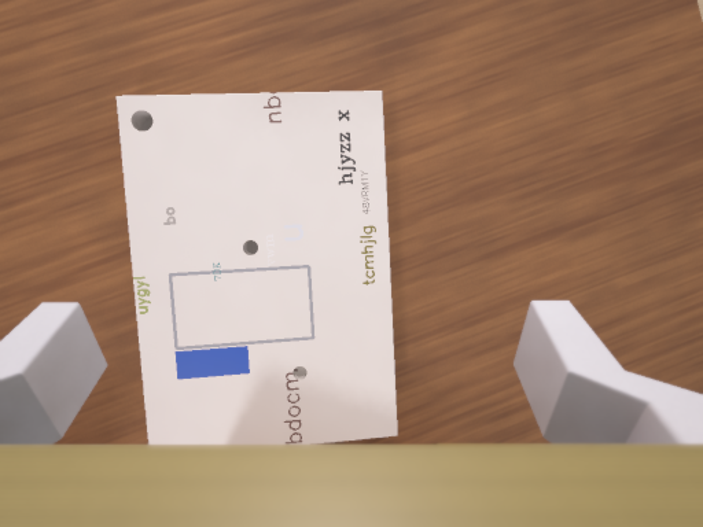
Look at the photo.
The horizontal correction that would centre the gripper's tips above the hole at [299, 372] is 47 mm.
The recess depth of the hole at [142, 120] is 15 mm.
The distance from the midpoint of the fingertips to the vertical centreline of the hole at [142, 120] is 109 mm.
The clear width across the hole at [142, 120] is 10 mm.
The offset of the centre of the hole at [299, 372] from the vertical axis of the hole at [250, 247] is 68 mm.
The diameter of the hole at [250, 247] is 8 mm.
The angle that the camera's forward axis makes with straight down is 7°.
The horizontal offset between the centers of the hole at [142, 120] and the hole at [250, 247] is 78 mm.
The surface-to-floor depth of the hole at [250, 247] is 12 mm.
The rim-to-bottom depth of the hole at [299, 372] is 5 mm.
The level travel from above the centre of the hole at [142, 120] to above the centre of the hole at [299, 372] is 144 mm.
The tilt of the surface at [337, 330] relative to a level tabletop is 0°.
